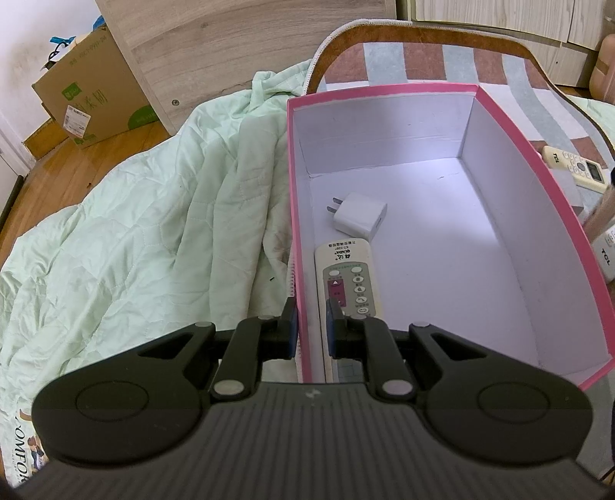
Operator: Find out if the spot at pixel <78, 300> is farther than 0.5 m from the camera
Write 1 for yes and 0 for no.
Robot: 0
